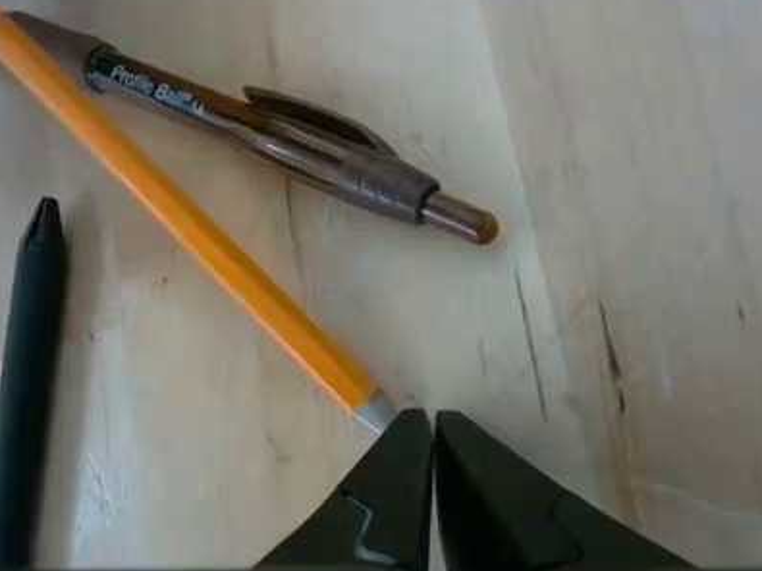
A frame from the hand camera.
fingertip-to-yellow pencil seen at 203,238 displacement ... 4 centimetres to the left / 3 centimetres up / 2 centimetres forward
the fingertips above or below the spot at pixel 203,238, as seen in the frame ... below
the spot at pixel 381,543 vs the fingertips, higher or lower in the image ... lower
